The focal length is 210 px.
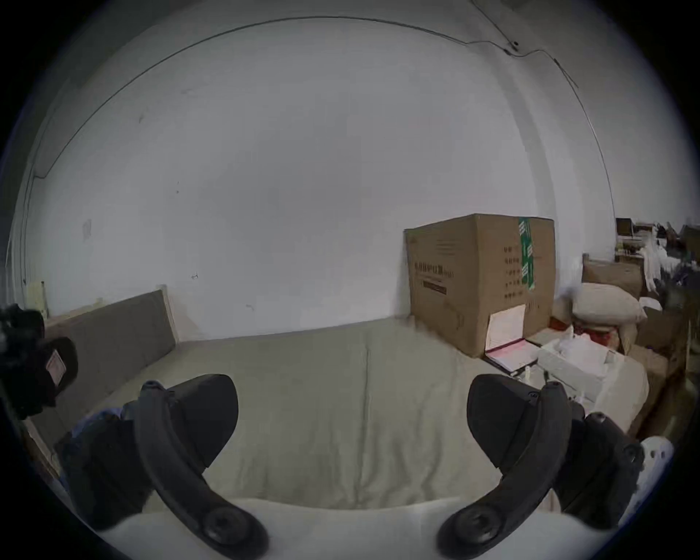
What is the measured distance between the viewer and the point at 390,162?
106.1 cm

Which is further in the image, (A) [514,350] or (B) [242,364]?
(B) [242,364]

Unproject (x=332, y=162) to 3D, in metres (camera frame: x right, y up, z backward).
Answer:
(-0.097, 0.649, -1.020)

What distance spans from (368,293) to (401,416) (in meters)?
0.776

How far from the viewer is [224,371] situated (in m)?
0.680

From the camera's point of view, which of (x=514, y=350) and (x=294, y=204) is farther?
(x=294, y=204)

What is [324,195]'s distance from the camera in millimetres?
1045

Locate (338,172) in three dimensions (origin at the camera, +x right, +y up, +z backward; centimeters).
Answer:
(-6.0, 59.2, -103.5)

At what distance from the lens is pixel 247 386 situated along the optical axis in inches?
23.24

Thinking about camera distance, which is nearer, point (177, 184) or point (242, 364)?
point (242, 364)

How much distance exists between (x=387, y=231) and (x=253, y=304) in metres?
0.852

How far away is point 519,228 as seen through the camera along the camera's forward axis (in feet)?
1.879

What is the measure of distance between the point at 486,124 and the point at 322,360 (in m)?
1.986

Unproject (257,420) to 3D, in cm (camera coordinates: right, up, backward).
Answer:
(-24.5, -37.2, -43.1)

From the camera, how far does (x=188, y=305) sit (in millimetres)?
1009

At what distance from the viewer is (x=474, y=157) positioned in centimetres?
112.6

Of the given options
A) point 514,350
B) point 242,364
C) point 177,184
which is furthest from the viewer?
point 177,184

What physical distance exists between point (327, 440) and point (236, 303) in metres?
0.936

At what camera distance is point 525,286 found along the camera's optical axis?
23.75 inches

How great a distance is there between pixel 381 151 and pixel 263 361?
1.243 meters

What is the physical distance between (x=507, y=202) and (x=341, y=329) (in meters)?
1.532

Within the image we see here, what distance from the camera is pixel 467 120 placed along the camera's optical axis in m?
1.074

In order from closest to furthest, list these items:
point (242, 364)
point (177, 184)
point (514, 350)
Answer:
point (514, 350) → point (242, 364) → point (177, 184)
